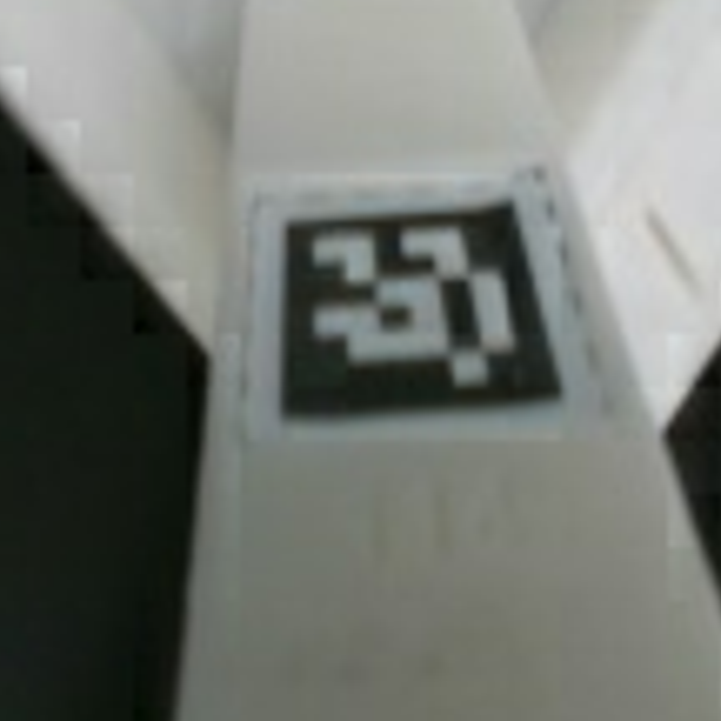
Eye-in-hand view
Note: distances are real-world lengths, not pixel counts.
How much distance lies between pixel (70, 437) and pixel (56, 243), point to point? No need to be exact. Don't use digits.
two centimetres
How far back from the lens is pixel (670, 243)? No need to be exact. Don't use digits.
fourteen centimetres
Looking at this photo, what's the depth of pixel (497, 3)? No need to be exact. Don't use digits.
thirteen centimetres
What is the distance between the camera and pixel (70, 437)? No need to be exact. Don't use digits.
eighteen centimetres
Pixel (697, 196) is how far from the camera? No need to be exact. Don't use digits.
fourteen centimetres
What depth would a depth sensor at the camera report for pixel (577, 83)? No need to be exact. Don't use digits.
fourteen centimetres
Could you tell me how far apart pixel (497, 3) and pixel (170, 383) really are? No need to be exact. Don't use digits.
seven centimetres
